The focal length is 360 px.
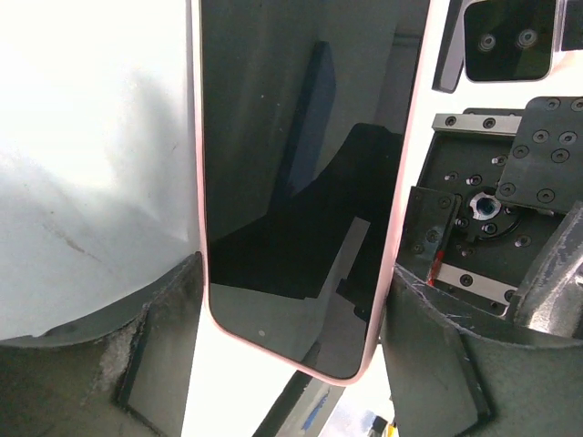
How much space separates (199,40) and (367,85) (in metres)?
0.057

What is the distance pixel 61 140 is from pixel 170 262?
61 mm

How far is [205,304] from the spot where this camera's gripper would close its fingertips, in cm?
4.3

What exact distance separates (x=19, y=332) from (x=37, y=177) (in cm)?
4.6

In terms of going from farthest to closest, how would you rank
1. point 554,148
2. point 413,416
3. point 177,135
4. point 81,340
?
1. point 554,148
2. point 177,135
3. point 413,416
4. point 81,340

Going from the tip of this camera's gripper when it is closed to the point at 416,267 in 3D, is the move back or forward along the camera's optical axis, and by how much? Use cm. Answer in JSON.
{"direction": "forward", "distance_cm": 3.2}

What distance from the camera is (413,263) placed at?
0.602 feet

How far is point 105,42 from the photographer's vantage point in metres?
0.094

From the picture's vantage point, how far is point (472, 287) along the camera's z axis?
17.1cm

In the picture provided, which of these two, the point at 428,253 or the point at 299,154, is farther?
the point at 428,253

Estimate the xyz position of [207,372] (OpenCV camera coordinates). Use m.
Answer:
(-0.046, 0.080, 0.187)

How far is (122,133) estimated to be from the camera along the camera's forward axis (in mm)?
106

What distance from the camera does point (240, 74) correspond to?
0.378 feet

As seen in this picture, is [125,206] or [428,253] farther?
[428,253]

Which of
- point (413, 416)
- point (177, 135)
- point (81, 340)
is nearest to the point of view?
point (81, 340)

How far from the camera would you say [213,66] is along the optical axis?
116 millimetres

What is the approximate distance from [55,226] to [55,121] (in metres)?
0.029

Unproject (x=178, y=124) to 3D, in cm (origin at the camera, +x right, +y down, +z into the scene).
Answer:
(-4.0, -3.3, 12.1)

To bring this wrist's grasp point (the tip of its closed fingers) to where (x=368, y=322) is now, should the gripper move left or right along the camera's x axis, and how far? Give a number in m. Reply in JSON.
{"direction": "right", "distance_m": 0.027}

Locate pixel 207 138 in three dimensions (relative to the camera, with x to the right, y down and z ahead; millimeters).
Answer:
(-31, -29, 126)

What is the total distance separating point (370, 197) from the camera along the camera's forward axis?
0.361 ft

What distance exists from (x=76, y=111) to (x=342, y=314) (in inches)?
4.04

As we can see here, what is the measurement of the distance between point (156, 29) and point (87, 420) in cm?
10.1

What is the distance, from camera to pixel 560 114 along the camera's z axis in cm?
15.5

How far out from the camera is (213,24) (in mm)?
111

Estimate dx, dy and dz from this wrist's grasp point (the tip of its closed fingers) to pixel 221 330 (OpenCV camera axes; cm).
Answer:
(-3.0, 3.1, 0.7)

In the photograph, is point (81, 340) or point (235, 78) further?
point (235, 78)
